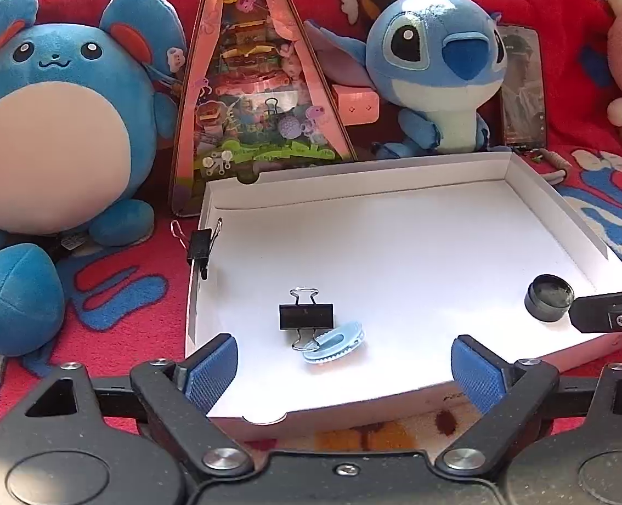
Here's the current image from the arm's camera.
| depth offset point <350, 251> relative to point <240, 422> | 0.132 m |
| point <140, 63> distance to camera | 0.305 m |
| depth to point <175, 181> | 0.346 m |
| spatial distance point <405, 75> to point <457, 24> | 0.067 m |
| point <164, 98> depth | 0.320 m |
| point <457, 24> depth (from camera) | 0.295 m |
| distance point <175, 181> to point <164, 98> | 0.074 m |
| point <405, 75> depth from viewpoint | 0.329 m |
